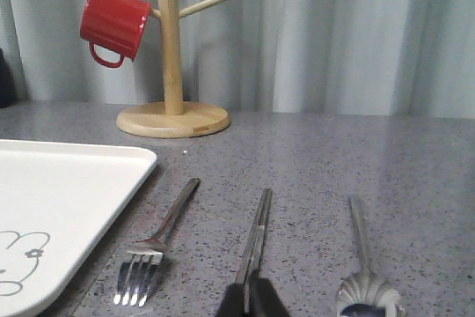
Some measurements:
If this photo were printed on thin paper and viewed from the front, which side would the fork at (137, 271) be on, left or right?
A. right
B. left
B
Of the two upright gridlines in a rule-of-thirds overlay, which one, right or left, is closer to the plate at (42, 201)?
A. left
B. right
A
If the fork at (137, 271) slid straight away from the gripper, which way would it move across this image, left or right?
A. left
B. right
A
